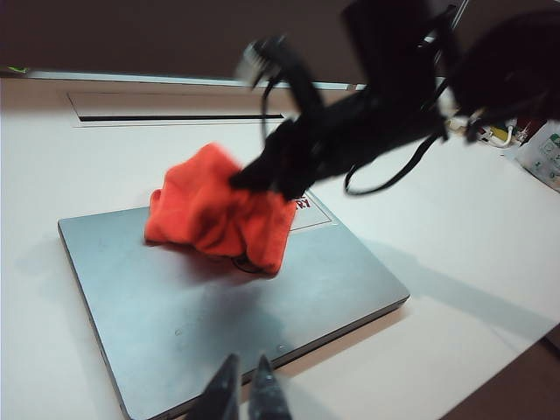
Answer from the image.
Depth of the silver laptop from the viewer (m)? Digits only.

0.354

